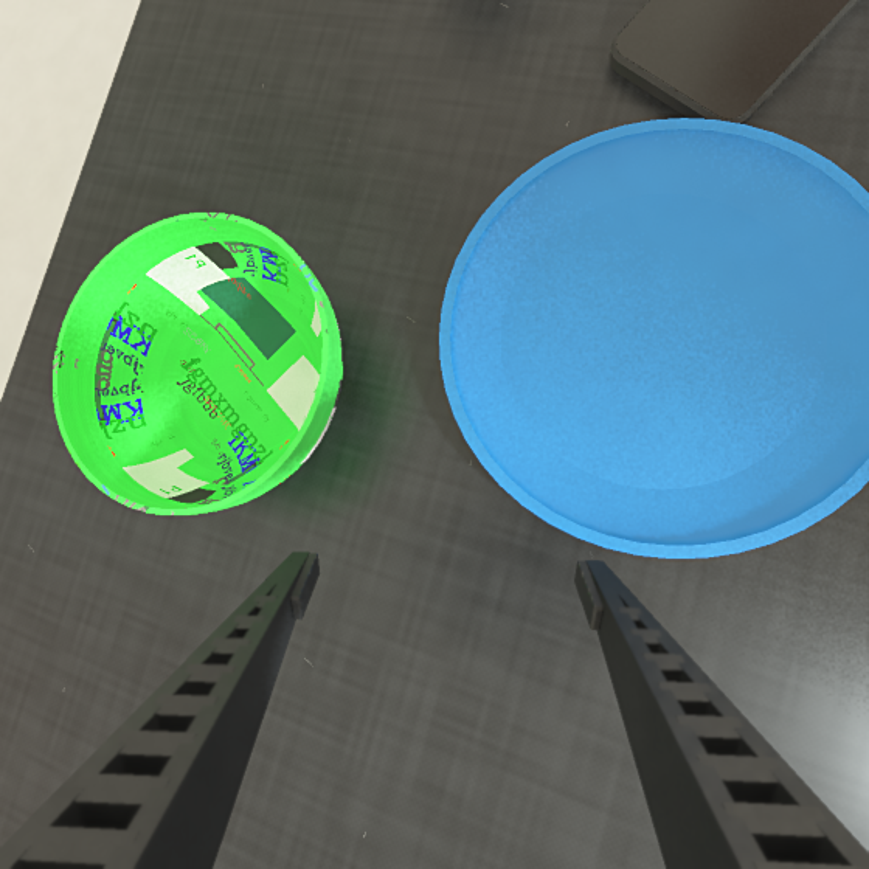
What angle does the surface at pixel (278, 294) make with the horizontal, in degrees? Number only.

45

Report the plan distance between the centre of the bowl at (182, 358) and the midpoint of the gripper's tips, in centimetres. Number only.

12.7

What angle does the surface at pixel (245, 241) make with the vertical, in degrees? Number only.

10

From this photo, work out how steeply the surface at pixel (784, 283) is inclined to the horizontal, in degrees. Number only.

0

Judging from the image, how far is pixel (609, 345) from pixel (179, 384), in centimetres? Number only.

19.9

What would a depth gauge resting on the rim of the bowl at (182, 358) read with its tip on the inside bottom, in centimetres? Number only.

4.5

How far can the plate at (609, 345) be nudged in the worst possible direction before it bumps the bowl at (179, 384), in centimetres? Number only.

4.0

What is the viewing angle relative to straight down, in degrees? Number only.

13

